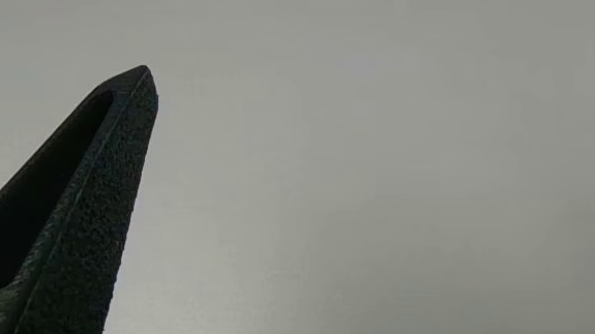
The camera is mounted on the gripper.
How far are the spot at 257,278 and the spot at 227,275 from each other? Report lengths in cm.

1.1 cm

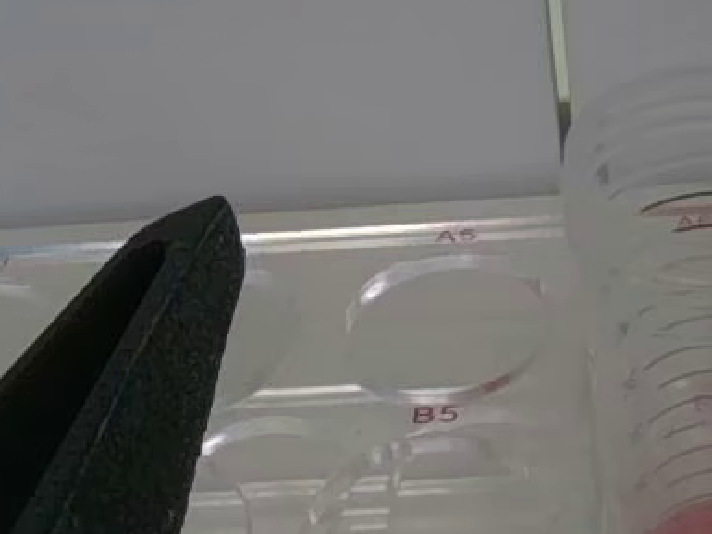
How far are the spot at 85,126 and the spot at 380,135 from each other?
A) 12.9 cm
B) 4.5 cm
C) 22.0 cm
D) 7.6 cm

D)

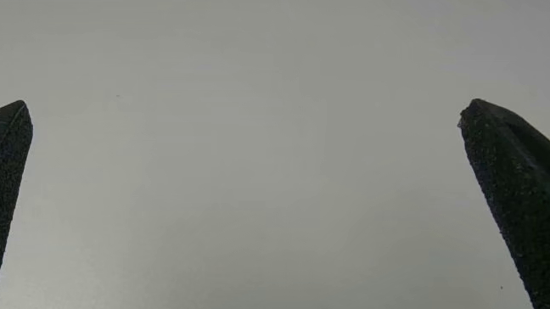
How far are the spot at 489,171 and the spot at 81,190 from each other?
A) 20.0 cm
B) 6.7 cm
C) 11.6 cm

A)

